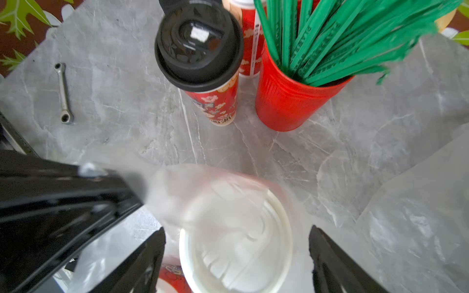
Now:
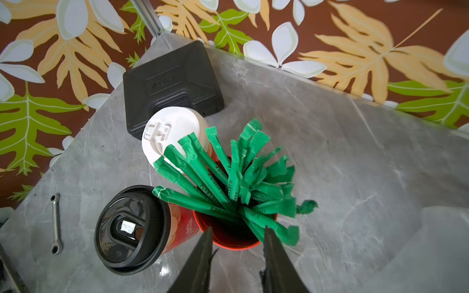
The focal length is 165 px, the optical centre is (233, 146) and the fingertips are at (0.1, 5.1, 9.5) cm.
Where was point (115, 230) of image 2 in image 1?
[184, 33]
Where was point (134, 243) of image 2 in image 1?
[207, 52]
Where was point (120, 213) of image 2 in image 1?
[190, 20]
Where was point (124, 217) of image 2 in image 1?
[195, 25]
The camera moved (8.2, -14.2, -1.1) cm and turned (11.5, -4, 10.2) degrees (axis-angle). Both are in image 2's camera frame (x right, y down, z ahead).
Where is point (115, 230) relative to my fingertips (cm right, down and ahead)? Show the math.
Same point in image 1: (184, 33)
Lens distortion: small, but non-square pixels can throw off triangulation
Estimated depth ≈ 18.3 cm
Right of the camera ≈ -13.1 cm
Down from the camera ≈ 8.7 cm
Offset = (right, down, depth) − fingertips = (-13.1, 8.7, 18.3) − (0.1, 5.1, 9.5) = (-13.2, 3.6, 8.8) cm
Between the fingers? no
